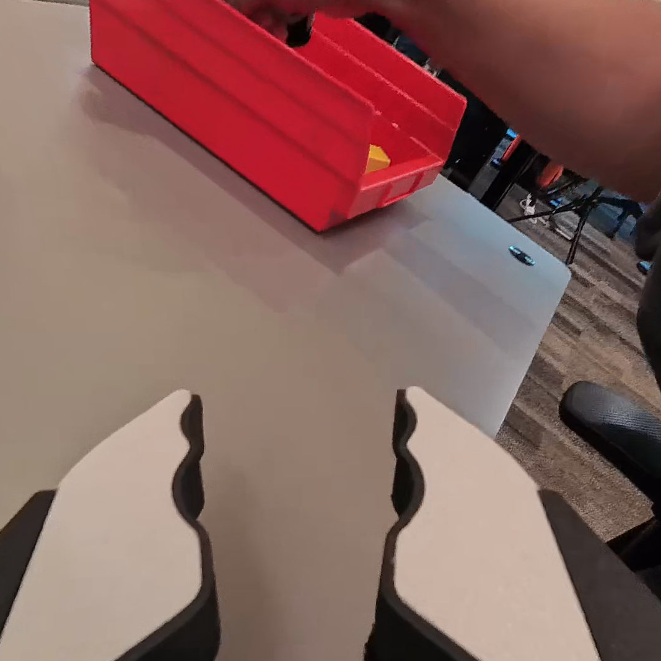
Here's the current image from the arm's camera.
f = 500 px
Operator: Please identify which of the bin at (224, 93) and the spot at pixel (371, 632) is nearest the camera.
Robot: spot at pixel (371, 632)
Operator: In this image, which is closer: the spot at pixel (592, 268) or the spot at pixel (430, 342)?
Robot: spot at pixel (430, 342)
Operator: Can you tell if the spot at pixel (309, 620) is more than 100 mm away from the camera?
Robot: Yes
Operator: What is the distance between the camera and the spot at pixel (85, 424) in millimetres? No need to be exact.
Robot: 212
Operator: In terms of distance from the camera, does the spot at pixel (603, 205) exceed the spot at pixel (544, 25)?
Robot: Yes
